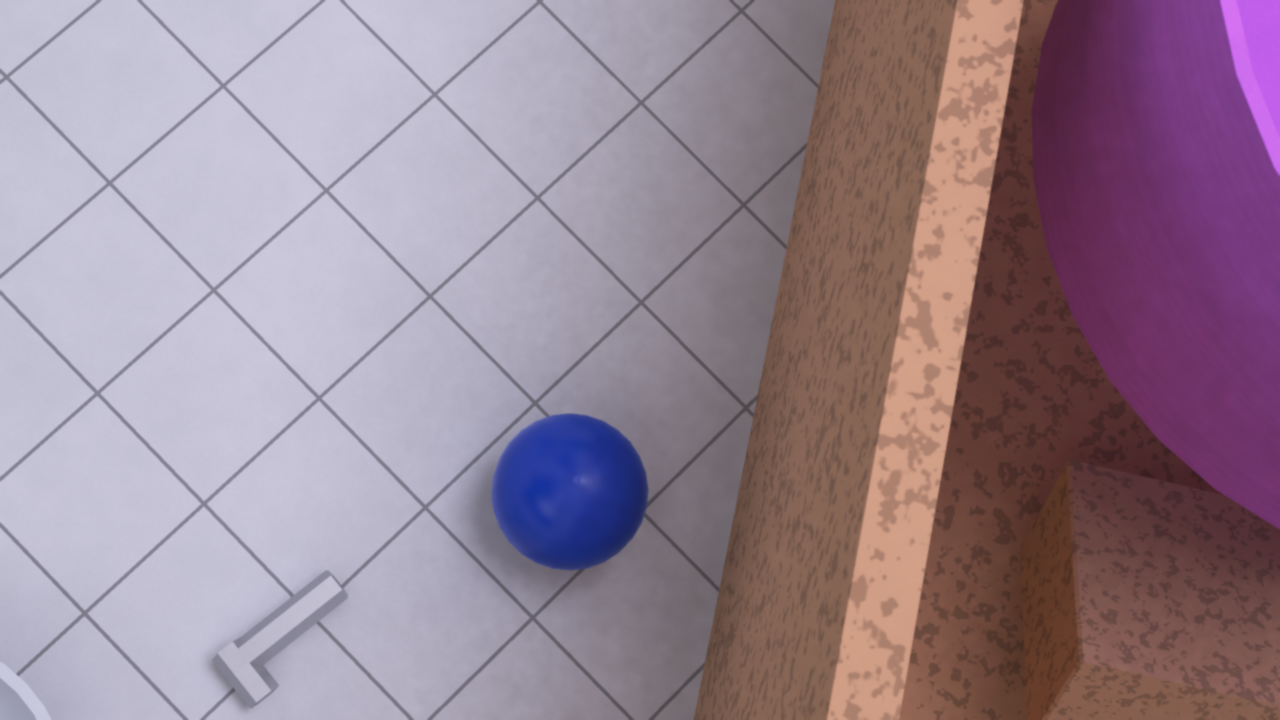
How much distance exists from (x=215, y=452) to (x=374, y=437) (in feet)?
0.135

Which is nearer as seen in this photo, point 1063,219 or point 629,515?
point 1063,219

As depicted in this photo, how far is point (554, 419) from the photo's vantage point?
502 mm

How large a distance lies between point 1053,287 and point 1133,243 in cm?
14.3

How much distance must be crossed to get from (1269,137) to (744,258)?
0.218 meters

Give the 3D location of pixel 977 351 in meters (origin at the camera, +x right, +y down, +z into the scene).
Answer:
(0.092, -0.002, 0.546)

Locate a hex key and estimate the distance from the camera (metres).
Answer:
[276,637], 0.503 metres

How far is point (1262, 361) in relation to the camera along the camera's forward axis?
385 millimetres

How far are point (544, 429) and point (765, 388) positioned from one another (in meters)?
0.065

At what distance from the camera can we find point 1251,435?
0.413 meters

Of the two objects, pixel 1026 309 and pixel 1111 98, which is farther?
pixel 1026 309

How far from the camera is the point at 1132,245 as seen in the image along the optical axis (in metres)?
0.411

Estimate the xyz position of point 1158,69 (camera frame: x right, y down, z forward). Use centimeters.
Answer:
(9.9, -5.5, 38.0)

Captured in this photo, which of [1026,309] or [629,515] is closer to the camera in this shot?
[629,515]

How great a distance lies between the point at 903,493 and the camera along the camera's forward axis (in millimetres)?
363

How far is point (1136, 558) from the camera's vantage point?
49.2 cm

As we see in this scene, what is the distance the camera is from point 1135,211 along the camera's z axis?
40.4 cm

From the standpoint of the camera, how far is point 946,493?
537 millimetres
